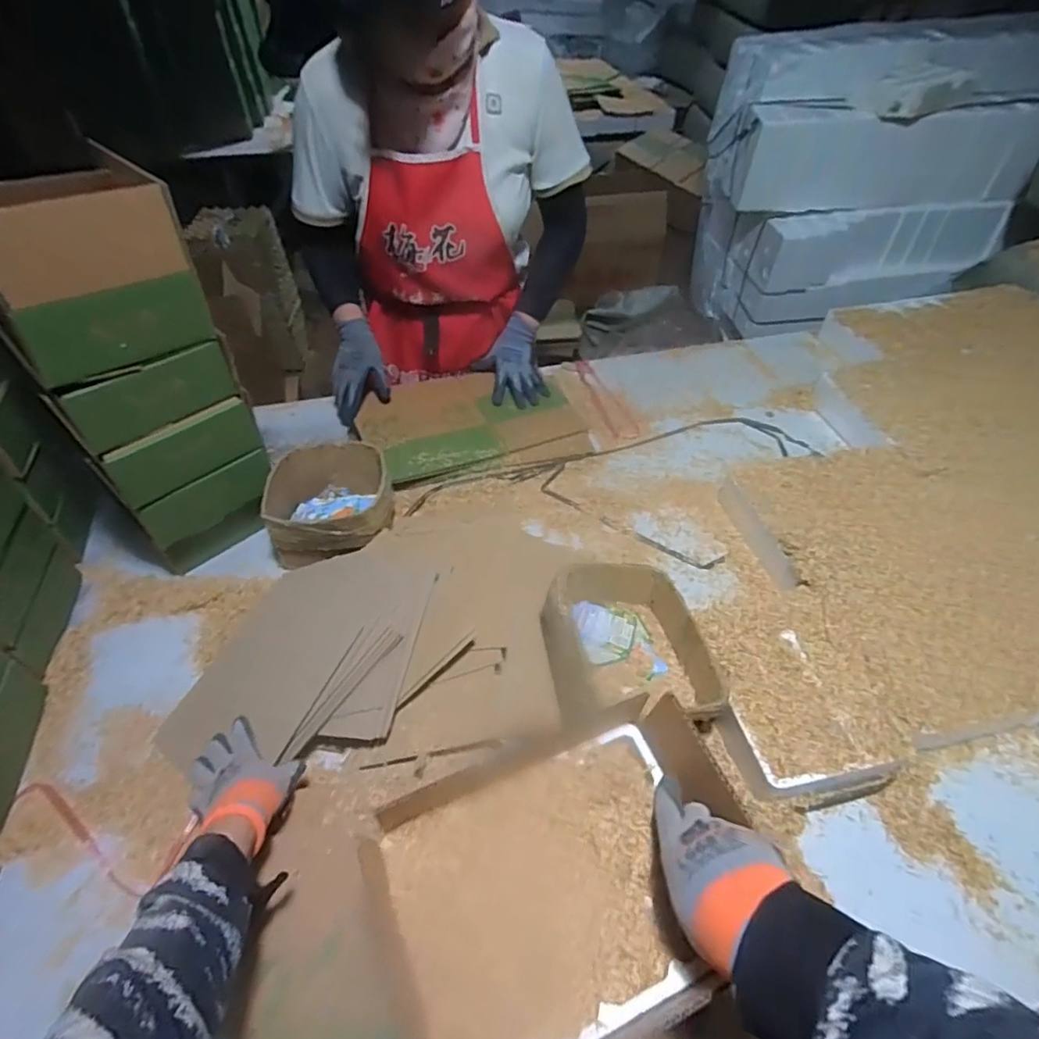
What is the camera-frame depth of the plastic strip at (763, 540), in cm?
93.7
